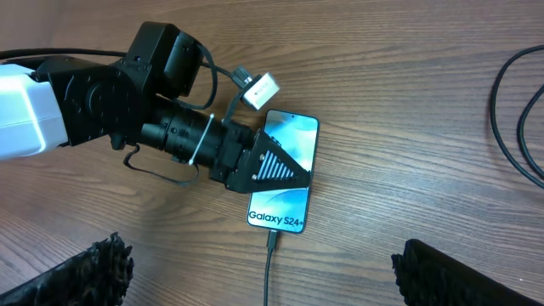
**Determine the axial distance between the fingertips and the phone at (278, 206).
1) 0.222 m 2) 0.352 m**
1) 0.222 m

**how much left or right till im lined up with the phone at (278, 206)
Report lengths in meters.**
Right by 0.010 m.

